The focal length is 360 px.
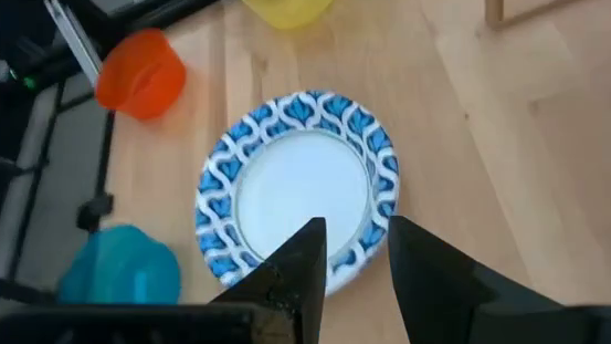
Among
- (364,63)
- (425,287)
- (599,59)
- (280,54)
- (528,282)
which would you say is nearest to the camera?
(425,287)

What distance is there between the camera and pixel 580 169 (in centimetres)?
24.0

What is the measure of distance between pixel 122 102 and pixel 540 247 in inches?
18.91

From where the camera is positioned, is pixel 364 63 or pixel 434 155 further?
pixel 364 63

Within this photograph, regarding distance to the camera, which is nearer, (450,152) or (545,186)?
(545,186)

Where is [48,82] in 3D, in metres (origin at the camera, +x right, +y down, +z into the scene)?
(-0.428, -0.149, 0.606)

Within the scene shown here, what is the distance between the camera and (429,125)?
11.83 inches

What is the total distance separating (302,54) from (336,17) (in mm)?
57

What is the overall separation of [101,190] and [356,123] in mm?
339

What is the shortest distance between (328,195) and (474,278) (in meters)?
0.25

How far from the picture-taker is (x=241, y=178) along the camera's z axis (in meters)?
0.35

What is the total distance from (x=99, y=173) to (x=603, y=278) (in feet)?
1.70

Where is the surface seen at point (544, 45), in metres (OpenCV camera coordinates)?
(0.198, -0.104, 0.284)

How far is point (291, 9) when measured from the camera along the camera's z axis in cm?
39.6

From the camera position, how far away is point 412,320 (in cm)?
8.3

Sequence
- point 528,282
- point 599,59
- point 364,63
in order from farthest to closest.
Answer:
point 364,63 > point 599,59 > point 528,282

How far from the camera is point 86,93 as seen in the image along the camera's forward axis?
55.8cm

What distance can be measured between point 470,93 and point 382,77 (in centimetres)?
8.1

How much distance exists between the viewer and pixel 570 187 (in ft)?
0.78

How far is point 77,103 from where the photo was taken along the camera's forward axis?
56.0 cm

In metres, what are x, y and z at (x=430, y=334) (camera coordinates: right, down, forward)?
(0.026, 0.034, 0.073)

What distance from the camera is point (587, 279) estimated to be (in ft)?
0.71

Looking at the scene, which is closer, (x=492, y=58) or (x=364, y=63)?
(x=492, y=58)
